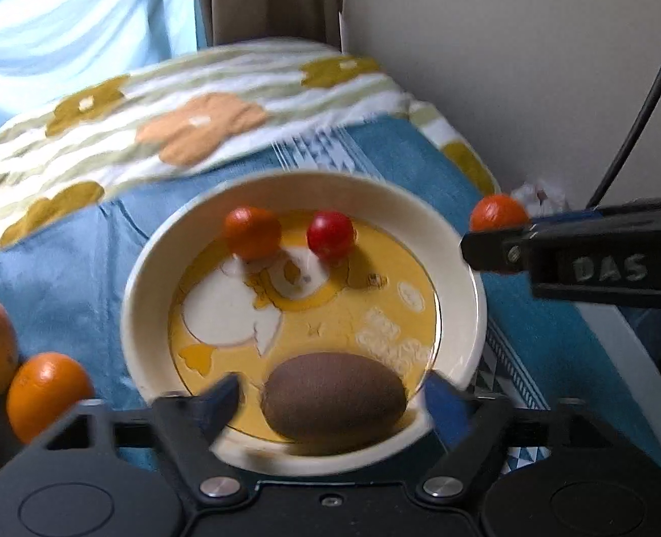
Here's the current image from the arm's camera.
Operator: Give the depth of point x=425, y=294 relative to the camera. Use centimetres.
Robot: 23.0 centimetres
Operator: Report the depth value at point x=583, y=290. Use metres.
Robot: 0.090 metres
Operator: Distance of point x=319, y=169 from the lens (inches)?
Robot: 10.4 inches
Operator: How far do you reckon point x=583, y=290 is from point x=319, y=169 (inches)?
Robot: 8.1 inches
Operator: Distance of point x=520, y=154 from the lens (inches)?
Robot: 31.0 inches
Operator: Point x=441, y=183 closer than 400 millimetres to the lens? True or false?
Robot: true
